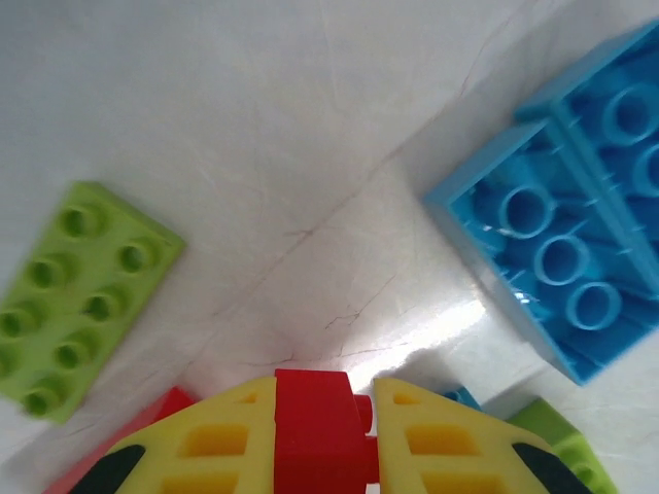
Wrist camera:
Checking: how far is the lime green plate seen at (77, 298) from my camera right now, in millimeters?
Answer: Approximately 108 millimeters
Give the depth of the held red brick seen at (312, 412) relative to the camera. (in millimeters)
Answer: Approximately 84 millimeters
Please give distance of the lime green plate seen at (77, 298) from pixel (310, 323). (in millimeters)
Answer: Approximately 65 millimeters
